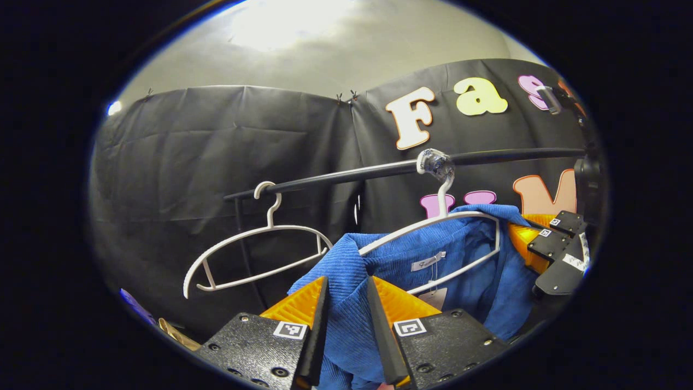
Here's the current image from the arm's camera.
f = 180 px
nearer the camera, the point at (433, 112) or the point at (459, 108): The point at (459, 108)
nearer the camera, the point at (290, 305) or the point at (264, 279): The point at (290, 305)
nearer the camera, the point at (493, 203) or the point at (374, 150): The point at (493, 203)
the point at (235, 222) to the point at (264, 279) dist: 27.1cm
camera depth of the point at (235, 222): 53.4cm
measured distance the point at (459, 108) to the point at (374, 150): 46.6cm
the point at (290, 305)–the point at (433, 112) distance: 77.5cm
